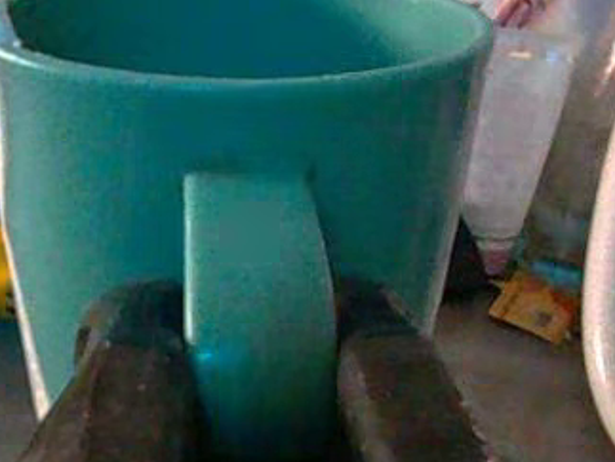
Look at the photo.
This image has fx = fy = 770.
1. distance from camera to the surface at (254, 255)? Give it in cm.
7.9cm
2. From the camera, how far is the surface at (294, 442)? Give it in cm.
7.3cm
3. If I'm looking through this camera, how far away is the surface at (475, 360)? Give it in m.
0.431m
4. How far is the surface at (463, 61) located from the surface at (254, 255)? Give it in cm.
4.7cm
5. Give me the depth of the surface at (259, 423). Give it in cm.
7.1cm
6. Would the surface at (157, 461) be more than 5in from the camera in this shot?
No
